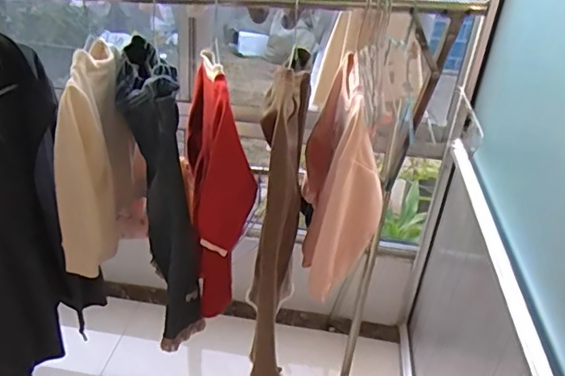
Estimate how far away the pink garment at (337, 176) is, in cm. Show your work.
Opposite edges: (349, 52), (343, 280)
Physical size: about 45.8 cm
Size in the image = sqrt((349 - 343)^2 + (280 - 52)^2) = 228 px
Focal length: about 530 px
Depth = focal length * physical size / size in the image = 530 * 45.8 / 228 = 106.5 cm
